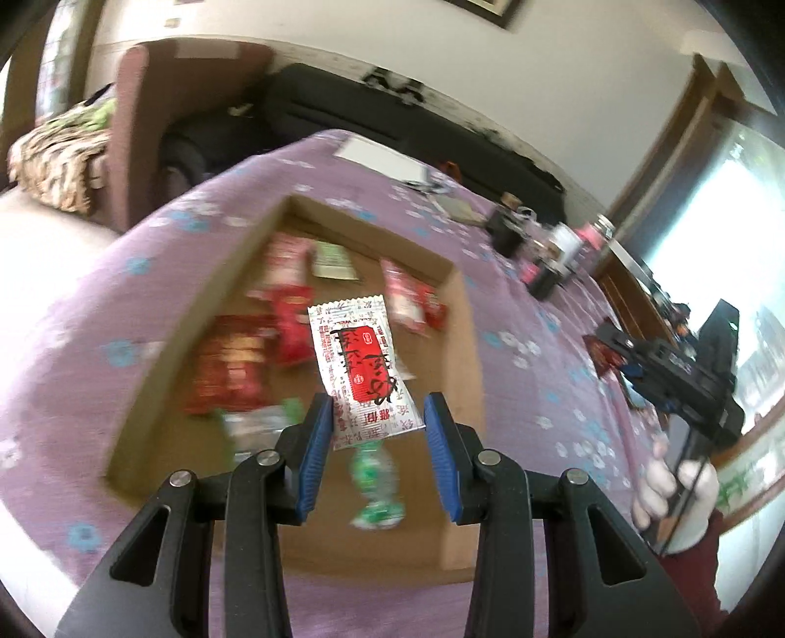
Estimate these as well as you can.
### Which way along the image's horizontal axis does the white-and-red packet need to go to meet the cardboard box at column 159, row 441? Reply with left or right.
left

### Relative to the photo, should the cardboard box at column 159, row 441 be pushed down or up so it arrives at the white-and-red packet?
up

### Is the white-and-red packet too wide for the robot's fingers, which open to 2 centimetres? (yes/no)
yes

